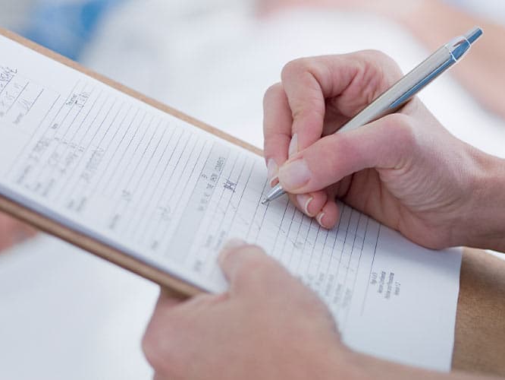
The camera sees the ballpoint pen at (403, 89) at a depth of four hundred ninety-one millimetres.
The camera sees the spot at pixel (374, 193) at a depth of five hundred fifteen millimetres.
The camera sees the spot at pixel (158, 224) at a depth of four hundred nineteen millimetres.
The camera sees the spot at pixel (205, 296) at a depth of four hundred one millimetres.
